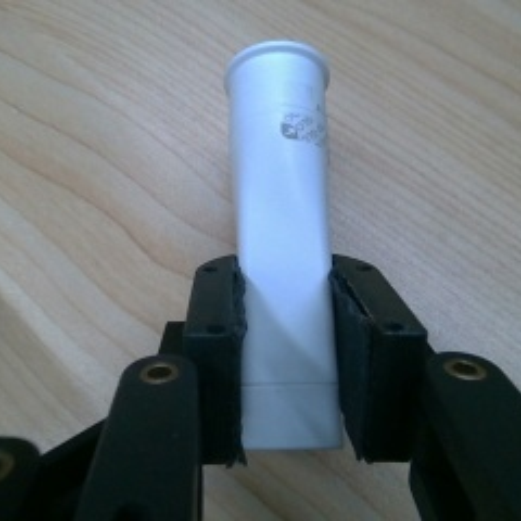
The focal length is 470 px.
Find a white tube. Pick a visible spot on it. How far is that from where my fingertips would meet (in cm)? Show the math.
Where the fingertips would meet: pixel (279, 296), depth ≈ 11.2 cm
White tube: pixel (276, 81), depth ≈ 8.8 cm
Ahead = object depth − fingertip depth = 8.8 − 11.2 = -2.4 cm
Right of the fingertips ≈ -0.2 cm
Down from the fingertips ≈ -4.2 cm
Distance = √(ahead² + right² + down²) = √((-2.4)² + (-0.2)² + (-4.2)²) = 4.8 cm
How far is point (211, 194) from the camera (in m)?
0.137
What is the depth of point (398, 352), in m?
0.071
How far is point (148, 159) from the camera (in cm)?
14.1
